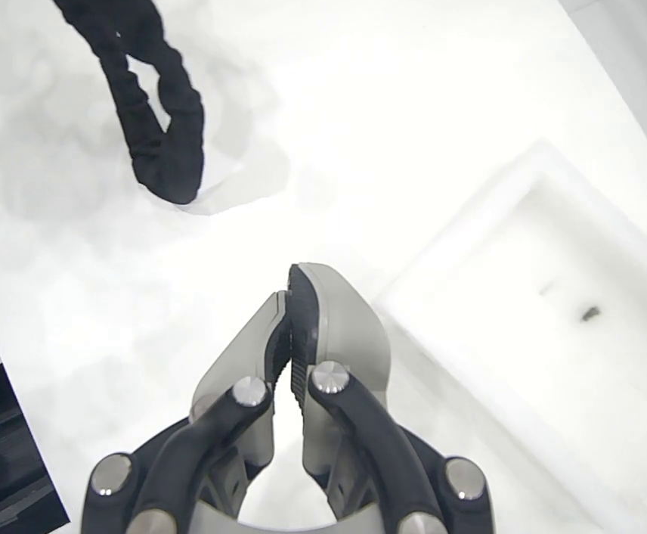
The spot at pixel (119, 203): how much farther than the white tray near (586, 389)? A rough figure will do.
5 centimeters.
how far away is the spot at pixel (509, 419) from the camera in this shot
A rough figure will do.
25 centimeters.
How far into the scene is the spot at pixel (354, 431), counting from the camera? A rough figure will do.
7 centimeters.
